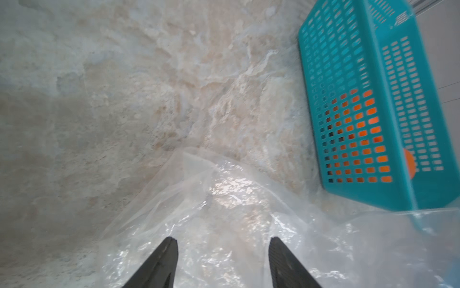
1. Checking alignment with the teal basket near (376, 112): does the arm go left or right?
Right.
2. How far away along the pointing direction is the teal basket from the gripper fingertips?
About 115 millimeters.
3. by how far is the teal basket above or below the gripper axis in the wrist cam image
Up 41 millimeters.
